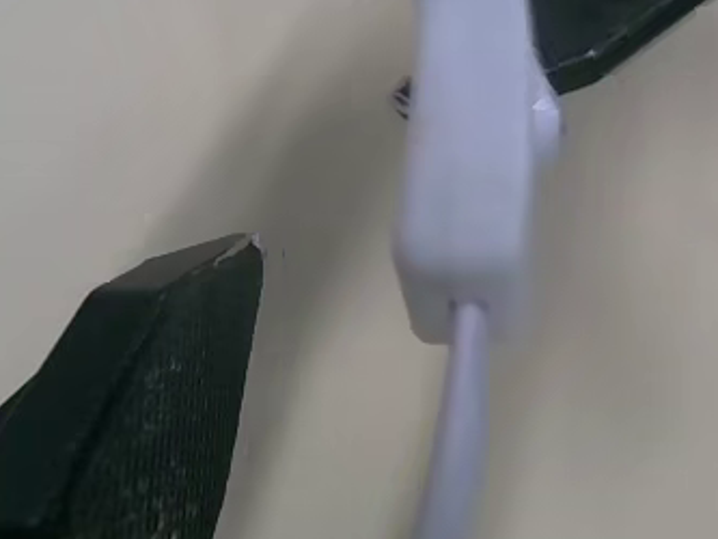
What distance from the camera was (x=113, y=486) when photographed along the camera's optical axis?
0.226 ft

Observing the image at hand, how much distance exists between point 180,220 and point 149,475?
0.142 metres

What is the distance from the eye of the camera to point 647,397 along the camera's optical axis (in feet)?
0.695

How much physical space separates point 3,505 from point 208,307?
29 millimetres

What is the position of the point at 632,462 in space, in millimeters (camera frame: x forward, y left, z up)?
(201, -65, -46)

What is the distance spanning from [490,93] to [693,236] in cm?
17.6

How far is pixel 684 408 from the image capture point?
212 mm

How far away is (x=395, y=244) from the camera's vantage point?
93 millimetres

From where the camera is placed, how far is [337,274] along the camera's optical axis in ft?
0.697

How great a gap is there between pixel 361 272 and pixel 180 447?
0.136m

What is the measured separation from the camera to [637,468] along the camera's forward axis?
20.1 centimetres

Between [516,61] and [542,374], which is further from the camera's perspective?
[542,374]

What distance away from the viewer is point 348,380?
7.78 inches

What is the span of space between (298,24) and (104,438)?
0.687 feet

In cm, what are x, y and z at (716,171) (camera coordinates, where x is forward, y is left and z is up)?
(26.5, -11.7, 3.2)

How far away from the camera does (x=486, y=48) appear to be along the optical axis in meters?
0.096

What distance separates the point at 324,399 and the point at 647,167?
5.22 inches

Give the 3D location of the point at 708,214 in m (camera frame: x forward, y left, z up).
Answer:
(0.254, -0.109, 0.017)

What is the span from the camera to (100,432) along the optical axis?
67mm
